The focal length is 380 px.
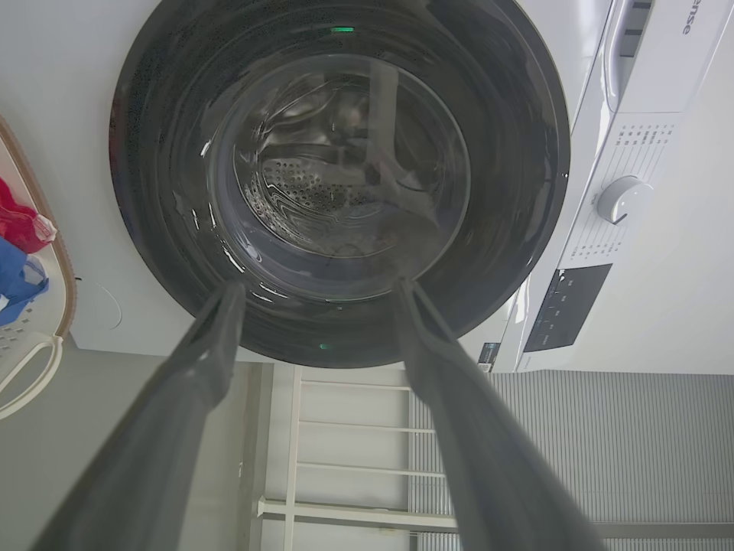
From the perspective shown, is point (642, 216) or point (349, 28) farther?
point (642, 216)

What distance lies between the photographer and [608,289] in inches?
22.85

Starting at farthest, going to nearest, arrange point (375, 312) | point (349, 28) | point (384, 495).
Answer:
point (384, 495) → point (375, 312) → point (349, 28)

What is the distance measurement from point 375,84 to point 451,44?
0.295 ft

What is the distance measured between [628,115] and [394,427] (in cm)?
182.2

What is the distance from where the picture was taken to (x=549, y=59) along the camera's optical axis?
35.4 cm

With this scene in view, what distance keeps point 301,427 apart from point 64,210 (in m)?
1.782

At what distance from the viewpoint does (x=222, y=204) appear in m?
0.472

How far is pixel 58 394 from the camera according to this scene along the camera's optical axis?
23.91 inches

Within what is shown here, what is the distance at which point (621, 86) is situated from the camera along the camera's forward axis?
39.2 cm

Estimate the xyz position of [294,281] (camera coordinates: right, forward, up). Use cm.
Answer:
(-10.6, 54.0, -0.8)

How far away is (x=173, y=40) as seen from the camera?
0.324m

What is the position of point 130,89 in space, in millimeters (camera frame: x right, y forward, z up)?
(-234, 345, 185)

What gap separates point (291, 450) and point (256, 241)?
1.734 meters

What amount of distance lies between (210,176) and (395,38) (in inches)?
10.08

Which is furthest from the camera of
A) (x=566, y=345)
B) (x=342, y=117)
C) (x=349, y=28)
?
(x=566, y=345)

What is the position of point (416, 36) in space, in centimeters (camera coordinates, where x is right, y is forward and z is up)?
(4.5, 34.6, 22.2)

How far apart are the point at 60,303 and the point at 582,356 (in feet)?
2.571

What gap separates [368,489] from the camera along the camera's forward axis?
6.237ft

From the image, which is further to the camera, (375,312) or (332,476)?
(332,476)

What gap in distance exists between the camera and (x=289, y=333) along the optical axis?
20.62 inches

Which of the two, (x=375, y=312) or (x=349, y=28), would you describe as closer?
(x=349, y=28)

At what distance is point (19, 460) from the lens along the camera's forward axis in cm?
53.0
